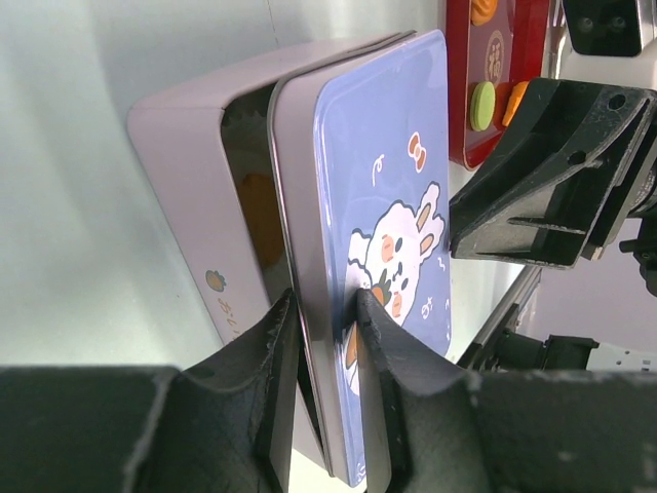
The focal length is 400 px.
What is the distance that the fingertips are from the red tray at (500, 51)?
387 mm
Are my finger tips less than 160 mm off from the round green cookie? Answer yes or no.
no
